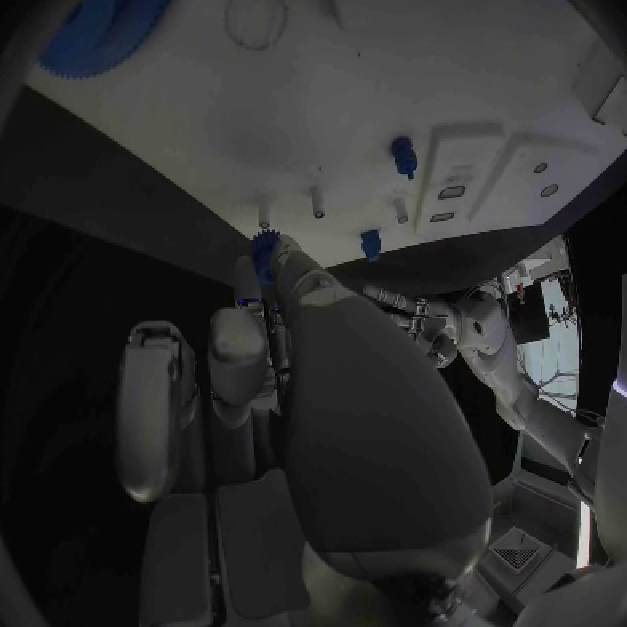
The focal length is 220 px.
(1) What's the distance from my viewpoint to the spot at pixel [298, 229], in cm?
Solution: It's roughly 19.5 cm from the lens.
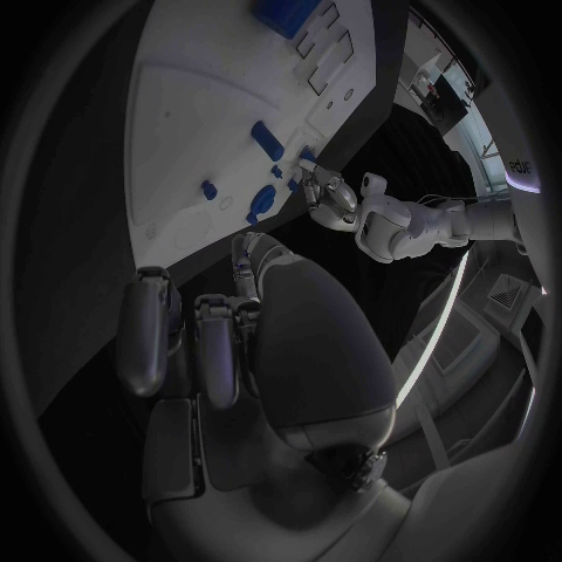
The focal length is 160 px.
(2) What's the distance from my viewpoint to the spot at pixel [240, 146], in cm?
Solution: It's roughly 14.0 cm from the lens.
